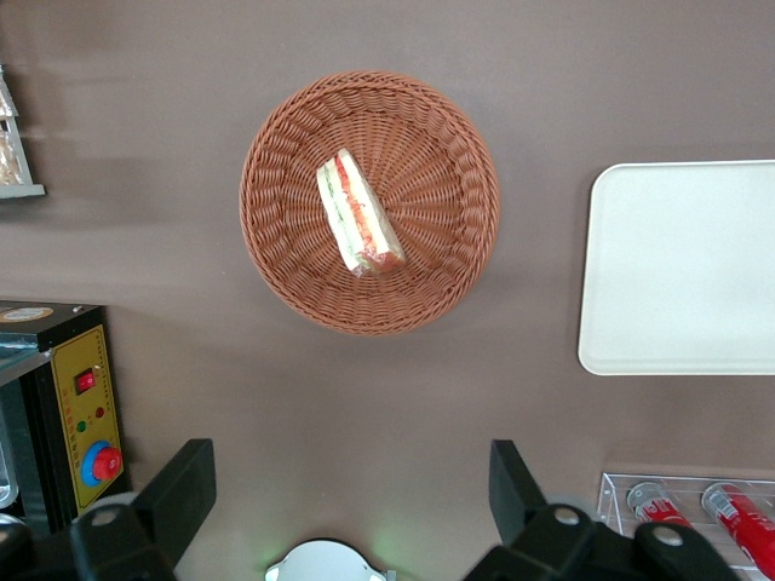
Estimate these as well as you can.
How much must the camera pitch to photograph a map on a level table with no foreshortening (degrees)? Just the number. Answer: 15
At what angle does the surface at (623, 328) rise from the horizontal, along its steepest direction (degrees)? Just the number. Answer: 0
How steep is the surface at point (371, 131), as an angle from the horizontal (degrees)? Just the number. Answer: 2
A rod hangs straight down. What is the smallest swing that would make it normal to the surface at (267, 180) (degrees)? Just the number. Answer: 61
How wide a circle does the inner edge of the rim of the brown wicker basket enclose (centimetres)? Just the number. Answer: 27.5
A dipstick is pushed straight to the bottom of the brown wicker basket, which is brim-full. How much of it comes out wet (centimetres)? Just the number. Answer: 4.5
